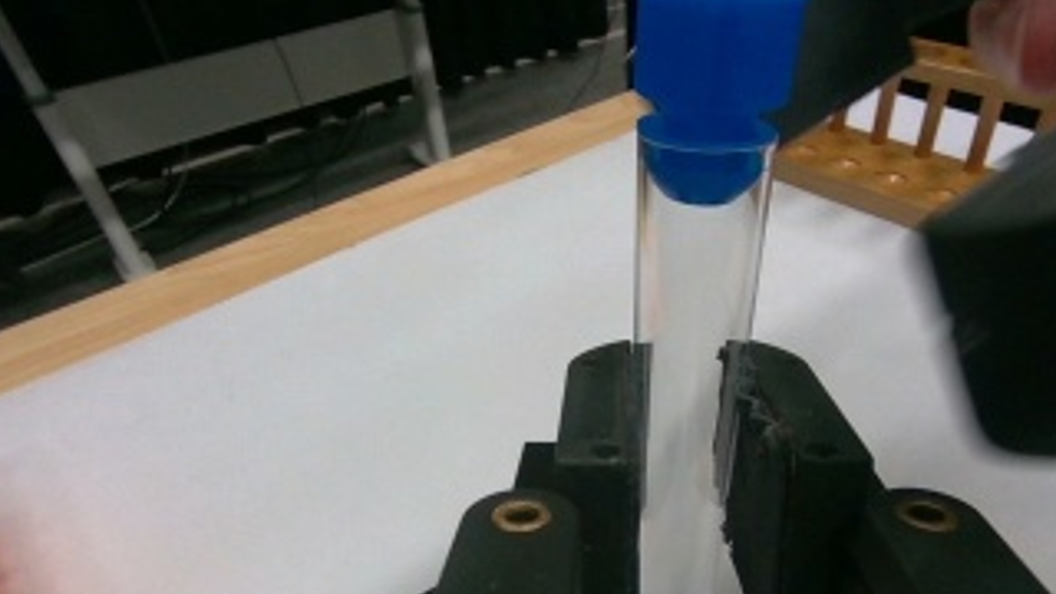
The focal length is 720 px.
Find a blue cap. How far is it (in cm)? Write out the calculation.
Pixel: (717, 28)
Opposite edges: (641, 94), (787, 94)
Span in the image = 787 - 641 = 146 px
Actual span ≈ 1.2 cm
Distance = focal length × actual span / span in the image = 720 × 1.2 / 146 = 5.9 cm
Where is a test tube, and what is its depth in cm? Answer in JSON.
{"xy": [704, 179], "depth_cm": 6.2}
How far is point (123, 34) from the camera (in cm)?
148.3
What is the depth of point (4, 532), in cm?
26.3
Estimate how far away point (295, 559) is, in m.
0.249
